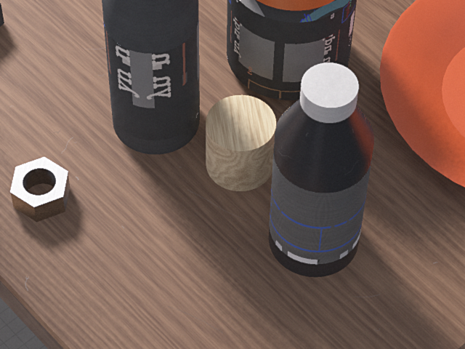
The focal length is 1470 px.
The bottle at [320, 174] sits 78.7 centimetres from the camera.
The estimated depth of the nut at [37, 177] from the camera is 90.2 centimetres.
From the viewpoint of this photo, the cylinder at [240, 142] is 87.6 centimetres away.
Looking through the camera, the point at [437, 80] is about 95.2 centimetres away.
